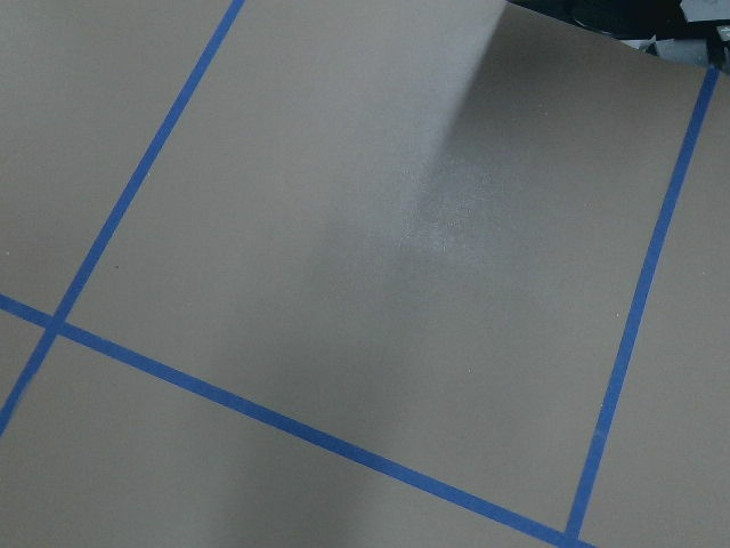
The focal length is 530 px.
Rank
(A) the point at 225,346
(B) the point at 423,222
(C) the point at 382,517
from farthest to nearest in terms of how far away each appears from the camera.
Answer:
(B) the point at 423,222 → (A) the point at 225,346 → (C) the point at 382,517

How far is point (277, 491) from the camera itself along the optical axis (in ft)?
1.211

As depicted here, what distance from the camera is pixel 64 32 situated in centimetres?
44.7

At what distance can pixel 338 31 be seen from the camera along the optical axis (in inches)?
17.85

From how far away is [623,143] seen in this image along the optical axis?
435 mm

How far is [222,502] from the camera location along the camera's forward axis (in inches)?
14.44

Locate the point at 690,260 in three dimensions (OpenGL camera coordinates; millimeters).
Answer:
(256, 9, -413)

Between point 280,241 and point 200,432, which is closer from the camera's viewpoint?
point 200,432

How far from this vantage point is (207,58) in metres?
0.445

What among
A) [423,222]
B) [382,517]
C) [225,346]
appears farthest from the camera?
[423,222]

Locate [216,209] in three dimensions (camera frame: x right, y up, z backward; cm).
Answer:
(-11.8, 4.9, -41.5)

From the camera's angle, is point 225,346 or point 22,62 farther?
point 22,62

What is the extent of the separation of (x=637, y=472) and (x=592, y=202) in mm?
205

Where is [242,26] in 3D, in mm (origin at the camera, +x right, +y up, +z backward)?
(-106, 211, -452)

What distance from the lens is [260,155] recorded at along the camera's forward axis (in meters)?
0.426

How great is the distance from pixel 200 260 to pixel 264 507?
0.186 meters

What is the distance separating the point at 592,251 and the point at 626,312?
0.053 m

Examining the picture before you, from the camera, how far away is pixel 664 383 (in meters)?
0.391

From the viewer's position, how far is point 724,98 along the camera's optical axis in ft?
1.463

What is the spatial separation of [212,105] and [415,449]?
31.6 cm

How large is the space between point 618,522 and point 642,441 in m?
0.059

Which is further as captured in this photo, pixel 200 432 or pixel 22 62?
pixel 22 62

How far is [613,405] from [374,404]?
6.90 inches
